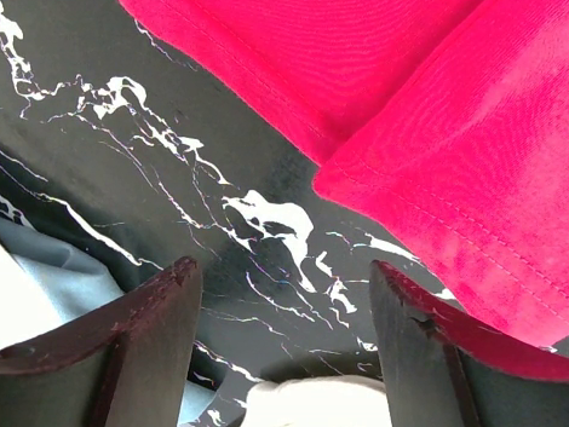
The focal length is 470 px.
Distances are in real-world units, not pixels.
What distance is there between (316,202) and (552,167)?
0.081 m

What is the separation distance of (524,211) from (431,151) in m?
0.035

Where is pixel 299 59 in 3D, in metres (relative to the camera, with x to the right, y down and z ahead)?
(0.005, -0.047, 0.145)

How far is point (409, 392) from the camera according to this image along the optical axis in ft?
0.337

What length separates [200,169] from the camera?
0.194 meters

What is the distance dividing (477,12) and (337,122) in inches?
2.07

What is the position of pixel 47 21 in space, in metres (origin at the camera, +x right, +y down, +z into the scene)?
(-0.089, -0.073, 0.177)

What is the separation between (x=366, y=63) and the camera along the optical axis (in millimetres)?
138

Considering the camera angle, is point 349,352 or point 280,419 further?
point 280,419

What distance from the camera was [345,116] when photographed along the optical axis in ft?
0.497

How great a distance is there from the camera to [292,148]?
0.557 feet

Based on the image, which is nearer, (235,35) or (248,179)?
(235,35)

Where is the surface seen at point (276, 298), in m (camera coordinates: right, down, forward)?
(-0.004, 0.041, 0.227)

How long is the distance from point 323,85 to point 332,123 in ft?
0.044

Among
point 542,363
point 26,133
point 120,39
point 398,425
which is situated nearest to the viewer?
point 542,363

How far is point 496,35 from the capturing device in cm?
11.6

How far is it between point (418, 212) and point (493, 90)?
0.051m

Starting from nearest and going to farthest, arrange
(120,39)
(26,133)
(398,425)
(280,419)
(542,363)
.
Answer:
(542,363) < (398,425) < (120,39) < (26,133) < (280,419)

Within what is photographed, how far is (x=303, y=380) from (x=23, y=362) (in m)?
0.202

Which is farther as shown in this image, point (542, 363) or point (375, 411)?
point (375, 411)

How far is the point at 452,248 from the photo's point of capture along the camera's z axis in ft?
0.538

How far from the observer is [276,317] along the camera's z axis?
0.237 meters

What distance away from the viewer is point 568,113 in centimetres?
12.4
